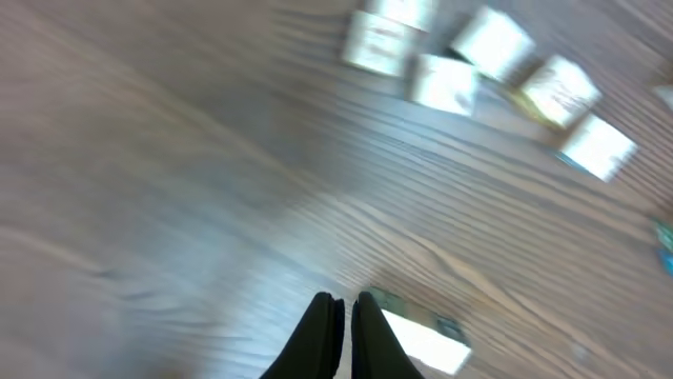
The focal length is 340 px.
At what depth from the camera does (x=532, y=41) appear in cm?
24.0

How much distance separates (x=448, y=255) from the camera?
0.946ft

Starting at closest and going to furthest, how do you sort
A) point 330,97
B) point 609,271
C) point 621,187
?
point 330,97, point 621,187, point 609,271

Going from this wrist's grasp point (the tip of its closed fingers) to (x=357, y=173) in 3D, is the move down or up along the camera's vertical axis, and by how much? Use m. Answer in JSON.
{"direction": "up", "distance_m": 0.047}

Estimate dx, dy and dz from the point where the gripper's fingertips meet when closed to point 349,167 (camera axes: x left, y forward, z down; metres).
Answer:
(-0.010, 0.171, -0.051)

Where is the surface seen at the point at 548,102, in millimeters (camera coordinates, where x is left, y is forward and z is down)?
(-138, 223, -58)

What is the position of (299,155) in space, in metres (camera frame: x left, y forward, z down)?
(0.030, 0.263, -0.027)

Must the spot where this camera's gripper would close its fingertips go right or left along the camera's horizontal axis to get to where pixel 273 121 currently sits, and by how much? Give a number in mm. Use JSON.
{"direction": "left", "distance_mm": 47}

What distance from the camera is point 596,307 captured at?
0.30 meters

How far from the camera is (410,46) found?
240mm

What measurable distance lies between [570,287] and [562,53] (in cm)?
19.8

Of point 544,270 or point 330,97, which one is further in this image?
point 544,270

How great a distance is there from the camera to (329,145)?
26.1 cm

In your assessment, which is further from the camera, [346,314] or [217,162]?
[346,314]

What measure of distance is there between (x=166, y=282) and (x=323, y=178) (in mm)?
166

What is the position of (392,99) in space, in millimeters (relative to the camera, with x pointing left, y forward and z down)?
(-40, 251, -67)

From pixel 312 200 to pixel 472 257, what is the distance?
0.472 feet

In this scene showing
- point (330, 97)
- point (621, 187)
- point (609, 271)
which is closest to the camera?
point (330, 97)

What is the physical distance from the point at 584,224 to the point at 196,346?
0.36 meters

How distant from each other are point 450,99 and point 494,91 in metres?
0.05

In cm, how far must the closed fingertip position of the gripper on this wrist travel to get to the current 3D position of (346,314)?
22.2

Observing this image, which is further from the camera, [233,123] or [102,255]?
[102,255]

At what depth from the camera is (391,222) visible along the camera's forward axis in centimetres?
27.9

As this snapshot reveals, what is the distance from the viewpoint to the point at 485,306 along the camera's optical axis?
304 millimetres

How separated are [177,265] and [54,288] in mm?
114

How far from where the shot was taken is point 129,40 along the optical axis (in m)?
0.24

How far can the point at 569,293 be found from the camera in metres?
0.30
